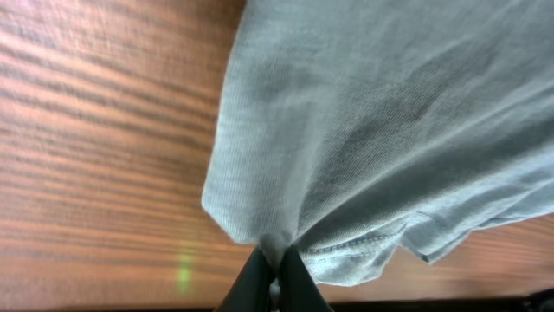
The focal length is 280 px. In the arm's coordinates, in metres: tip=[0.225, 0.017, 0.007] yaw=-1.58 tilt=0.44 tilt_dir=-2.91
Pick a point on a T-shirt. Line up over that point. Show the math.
T-shirt: pixel (383, 148)
Going straight down, the gripper lands at: (271, 224)
Error right in the image ≈ 0.037 m
Error up in the image ≈ 0.028 m
Image right, in the arm's axes = (cos(yaw), sin(yaw)) = (cos(-1.58), sin(-1.58)) = (-0.009, -1.000)
Image up, in the arm's axes = (-sin(yaw), cos(yaw)) = (1.000, -0.009)
Move = error right × image right + error up × image up = 0.037 × (-0.009, -1.000) + 0.028 × (1.000, -0.009) = (0.028, -0.037) m
New position = tip + move = (0.225, 0.017) + (0.028, -0.037) = (0.253, -0.020) m
Distance to move = √(0.028² + (-0.037)²) = 0.046 m
Lined up before the move (within 0.02 m)? 0.046 ≥ 0.02, so no
